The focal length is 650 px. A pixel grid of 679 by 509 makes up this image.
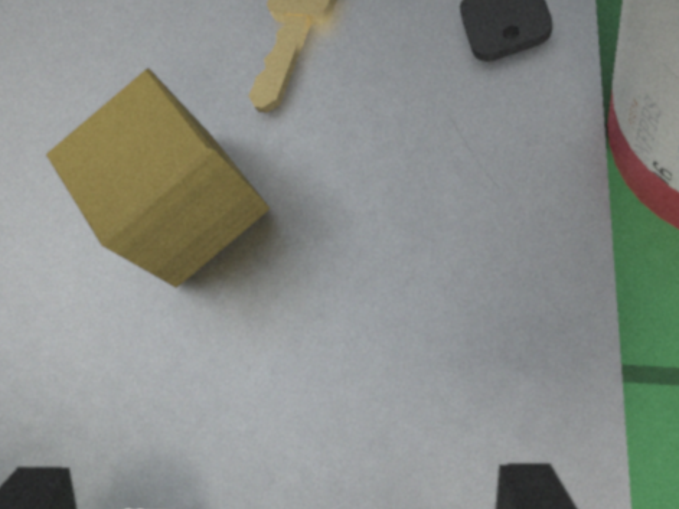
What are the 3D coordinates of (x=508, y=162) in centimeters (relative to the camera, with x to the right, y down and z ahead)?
(3.8, -2.1, 14.7)

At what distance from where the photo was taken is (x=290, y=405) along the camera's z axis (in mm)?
143

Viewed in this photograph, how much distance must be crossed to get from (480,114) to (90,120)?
0.294 feet

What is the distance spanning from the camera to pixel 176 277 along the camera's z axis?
6.26 inches

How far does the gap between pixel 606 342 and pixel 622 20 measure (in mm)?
60

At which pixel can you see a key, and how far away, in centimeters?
(299,9), 17.8 centimeters

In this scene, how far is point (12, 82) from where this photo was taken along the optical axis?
0.209 metres

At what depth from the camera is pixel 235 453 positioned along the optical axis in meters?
0.143

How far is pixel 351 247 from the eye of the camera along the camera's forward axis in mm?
152

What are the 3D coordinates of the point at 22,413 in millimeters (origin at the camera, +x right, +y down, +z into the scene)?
(-80, 40, 164)

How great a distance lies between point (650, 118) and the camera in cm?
11.2

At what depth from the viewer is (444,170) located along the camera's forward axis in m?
0.151

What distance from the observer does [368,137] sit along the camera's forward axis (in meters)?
0.161

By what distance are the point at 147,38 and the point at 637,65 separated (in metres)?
0.144

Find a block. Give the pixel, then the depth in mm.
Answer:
(154, 182), 137 mm

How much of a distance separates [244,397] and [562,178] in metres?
0.086
